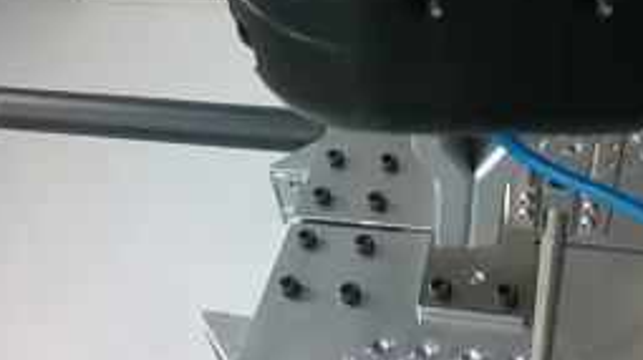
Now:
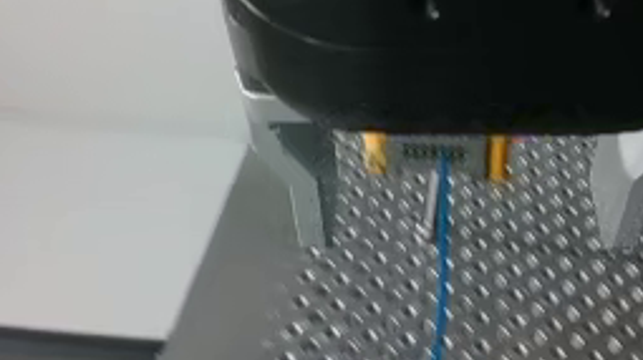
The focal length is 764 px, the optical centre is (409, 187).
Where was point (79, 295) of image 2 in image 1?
[253, 157]
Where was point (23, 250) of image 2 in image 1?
hidden
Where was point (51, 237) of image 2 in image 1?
hidden
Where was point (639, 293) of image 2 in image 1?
out of view
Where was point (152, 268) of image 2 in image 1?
hidden
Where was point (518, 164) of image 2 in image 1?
out of view
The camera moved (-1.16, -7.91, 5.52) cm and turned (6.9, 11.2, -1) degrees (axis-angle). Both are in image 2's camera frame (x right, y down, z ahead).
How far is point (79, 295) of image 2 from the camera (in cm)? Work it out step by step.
In image 1: (253, 157)
Lens distortion: small
Without the rotation = (253, 157) rotated by (-6.9, -11.2, 1) degrees = (88, 246)
Parallax in y = 246 - 295 = -49 px
Pixels from centre = 246 - 187 = 59 px
Depth = (focal length * move down - pixels from centre * move ahead) / parallax = (764 * (-7.91) - 59 * 5.52) / (-49) = (-6043.24 - 325.68) / (-49) = -6368.92 / (-49) = 130.0 cm
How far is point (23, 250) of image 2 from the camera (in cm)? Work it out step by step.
In image 1: hidden, so can't triangulate
Estimated depth: about 136.1 cm
